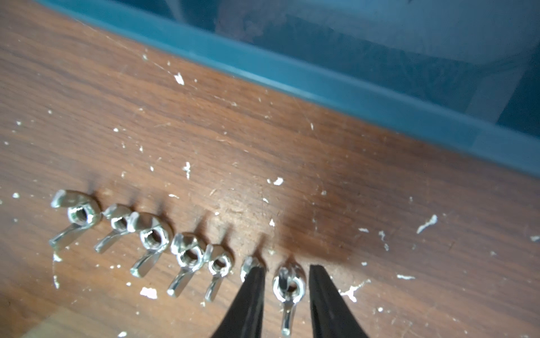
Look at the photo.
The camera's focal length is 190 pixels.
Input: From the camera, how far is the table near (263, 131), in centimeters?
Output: 11.0 centimeters.
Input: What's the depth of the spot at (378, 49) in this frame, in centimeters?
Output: 9.3 centimeters.
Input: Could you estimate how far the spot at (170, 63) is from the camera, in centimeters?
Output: 11.4 centimeters.
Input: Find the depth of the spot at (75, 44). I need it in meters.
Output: 0.121 meters.
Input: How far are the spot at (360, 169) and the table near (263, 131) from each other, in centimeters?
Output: 5.7 centimeters.
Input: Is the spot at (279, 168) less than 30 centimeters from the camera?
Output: Yes.
